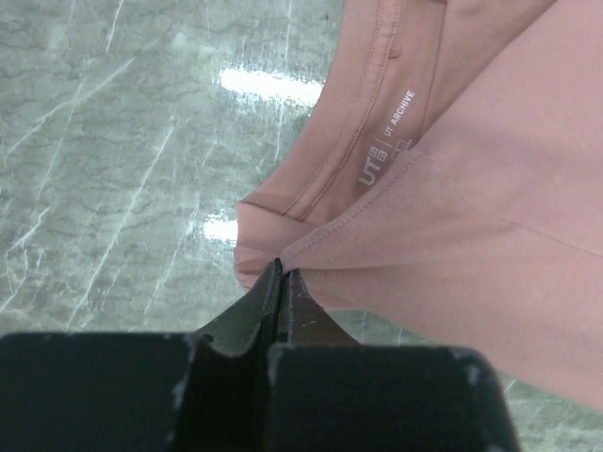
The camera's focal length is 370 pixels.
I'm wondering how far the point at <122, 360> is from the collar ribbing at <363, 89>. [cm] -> 18
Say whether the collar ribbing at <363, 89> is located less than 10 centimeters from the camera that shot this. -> No.
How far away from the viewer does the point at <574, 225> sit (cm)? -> 18
